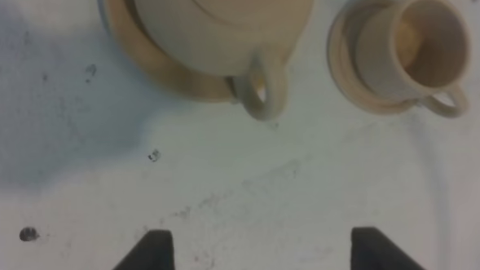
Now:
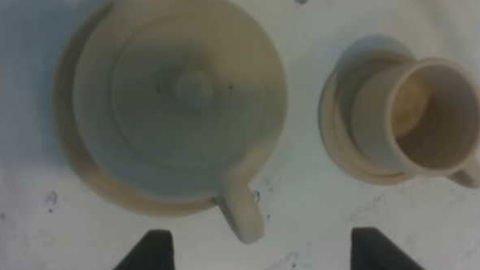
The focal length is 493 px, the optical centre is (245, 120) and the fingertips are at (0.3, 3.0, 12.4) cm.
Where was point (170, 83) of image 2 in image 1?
out of view
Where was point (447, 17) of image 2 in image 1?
out of view
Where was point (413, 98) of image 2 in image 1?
[408, 42]
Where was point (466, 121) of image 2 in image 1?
[454, 54]
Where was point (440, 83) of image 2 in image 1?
[433, 24]
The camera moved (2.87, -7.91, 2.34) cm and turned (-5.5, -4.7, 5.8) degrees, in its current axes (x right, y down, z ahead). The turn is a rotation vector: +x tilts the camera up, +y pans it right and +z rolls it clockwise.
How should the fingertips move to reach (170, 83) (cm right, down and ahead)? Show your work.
In image 1: out of view, so can't triangulate
Depth ~ 17.8 cm
Right of the camera = (x - centre x) * depth / focal length = (170 - 245) * 17.8 / 493 = -2.7 cm
Down from the camera = (y - centre y) * depth / focal length = (83 - 120) * 17.8 / 493 = -1.3 cm
Offset = (right, down, depth) - fingertips = (-2.7, -1.3, 17.8) - (0.3, 3.0, 12.4) = (-3.0, -4.3, 5.4) cm
Between the fingers? no
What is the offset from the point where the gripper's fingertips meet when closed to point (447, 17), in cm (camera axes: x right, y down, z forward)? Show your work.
In image 1: out of view, so can't triangulate
Depth ~ 29.6 cm
Right of the camera ~ 12.0 cm
Down from the camera ~ -6.1 cm
Offset = (right, down, depth) - fingertips = (12.0, -6.1, 29.6) - (0.3, 3.0, 12.4) = (11.7, -9.1, 17.2) cm
Between the fingers? no
